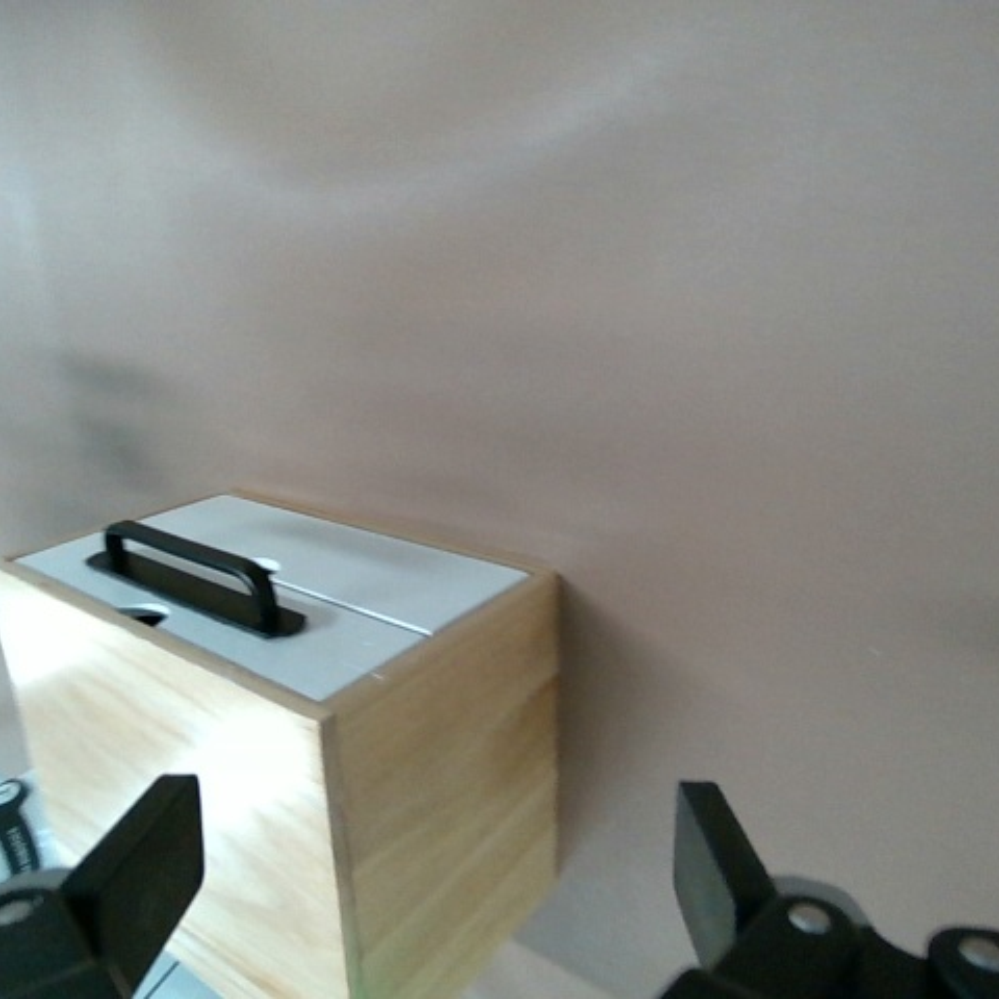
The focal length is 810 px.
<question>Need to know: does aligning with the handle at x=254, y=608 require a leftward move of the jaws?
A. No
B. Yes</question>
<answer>B.</answer>
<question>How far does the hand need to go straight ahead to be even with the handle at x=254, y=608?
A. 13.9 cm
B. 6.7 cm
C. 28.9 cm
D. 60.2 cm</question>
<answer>C.</answer>
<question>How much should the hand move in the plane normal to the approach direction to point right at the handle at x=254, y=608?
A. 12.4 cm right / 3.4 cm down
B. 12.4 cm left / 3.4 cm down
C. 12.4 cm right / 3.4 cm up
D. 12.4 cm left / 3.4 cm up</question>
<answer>B.</answer>
